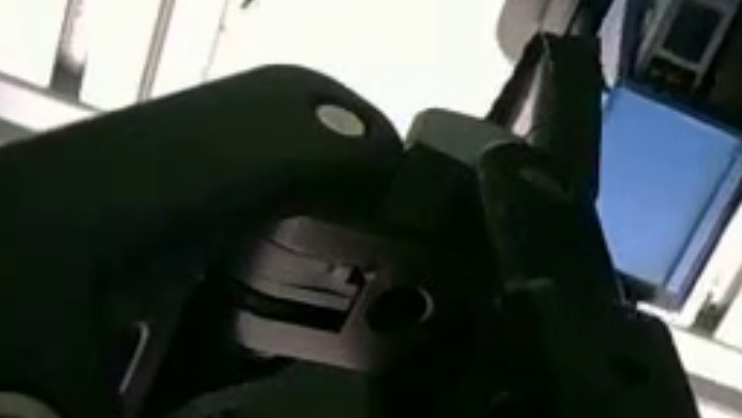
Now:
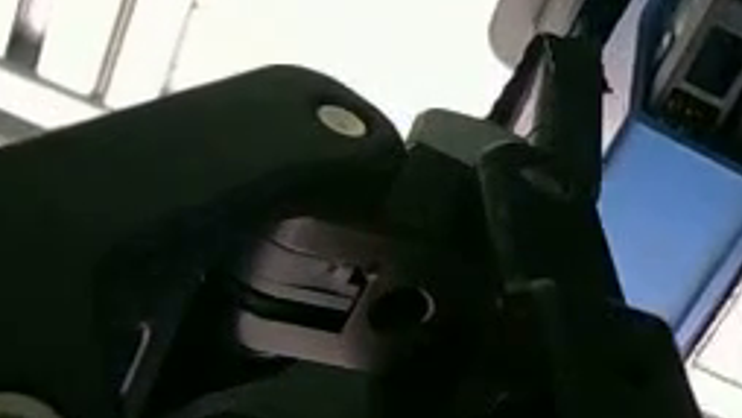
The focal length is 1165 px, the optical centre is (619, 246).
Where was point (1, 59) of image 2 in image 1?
[46, 89]
